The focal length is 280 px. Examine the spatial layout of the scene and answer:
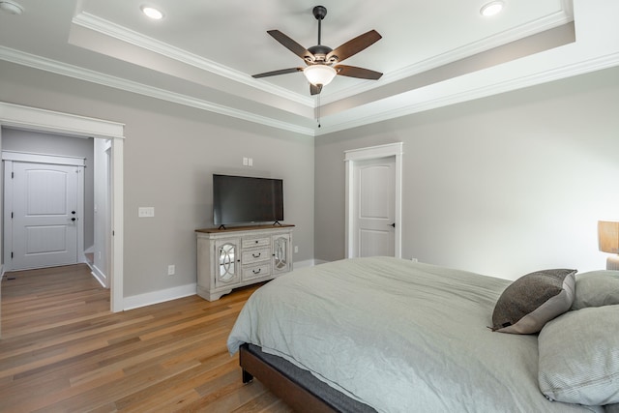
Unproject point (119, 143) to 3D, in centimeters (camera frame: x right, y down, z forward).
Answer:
(-216, -72, 321)

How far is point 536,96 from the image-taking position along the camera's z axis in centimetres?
307

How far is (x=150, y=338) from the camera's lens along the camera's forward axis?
2617 mm

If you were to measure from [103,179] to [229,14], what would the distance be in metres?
3.54

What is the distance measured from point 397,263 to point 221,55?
2.88m

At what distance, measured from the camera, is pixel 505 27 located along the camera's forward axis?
2.63 meters

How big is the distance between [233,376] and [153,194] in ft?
7.90

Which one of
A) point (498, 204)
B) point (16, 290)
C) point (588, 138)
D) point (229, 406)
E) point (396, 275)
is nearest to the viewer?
point (229, 406)

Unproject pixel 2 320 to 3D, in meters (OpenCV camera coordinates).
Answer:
(-3.22, 1.20, 2.95)

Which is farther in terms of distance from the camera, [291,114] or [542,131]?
[291,114]

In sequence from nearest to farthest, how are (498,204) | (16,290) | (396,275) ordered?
(396,275)
(498,204)
(16,290)

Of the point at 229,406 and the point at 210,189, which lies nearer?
the point at 229,406

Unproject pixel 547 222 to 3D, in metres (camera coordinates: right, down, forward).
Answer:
(2.54, 0.18, 3.01)

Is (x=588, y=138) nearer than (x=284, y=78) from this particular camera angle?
Yes

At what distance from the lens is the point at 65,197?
18.3 ft

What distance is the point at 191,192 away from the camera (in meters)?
3.81

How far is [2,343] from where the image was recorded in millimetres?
2492

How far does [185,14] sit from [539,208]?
4.00 metres

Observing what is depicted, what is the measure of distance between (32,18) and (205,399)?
10.0ft

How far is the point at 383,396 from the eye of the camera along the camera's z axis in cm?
113

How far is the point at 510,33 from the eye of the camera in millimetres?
2674

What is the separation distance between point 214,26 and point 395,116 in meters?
2.71

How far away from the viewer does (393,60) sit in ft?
10.6
